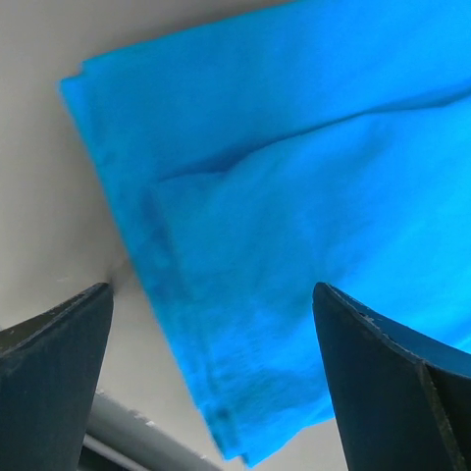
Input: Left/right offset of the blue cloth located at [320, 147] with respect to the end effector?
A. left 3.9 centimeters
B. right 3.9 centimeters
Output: B.
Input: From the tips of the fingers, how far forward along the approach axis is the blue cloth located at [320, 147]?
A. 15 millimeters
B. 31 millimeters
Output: B.
